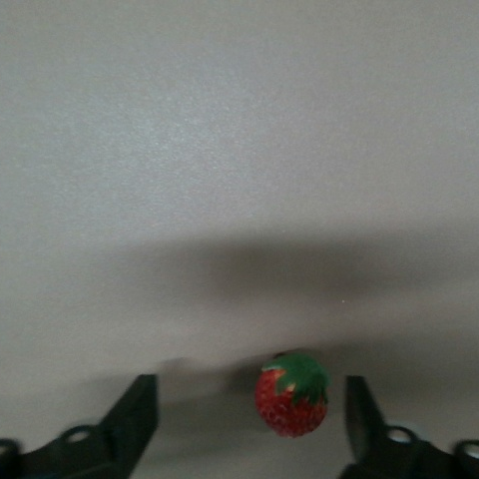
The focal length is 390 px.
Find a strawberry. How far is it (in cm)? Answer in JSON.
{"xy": [290, 399], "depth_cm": 14.9}
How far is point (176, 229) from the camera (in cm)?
16.2
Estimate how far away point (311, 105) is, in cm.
16.1
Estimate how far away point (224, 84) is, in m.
0.158
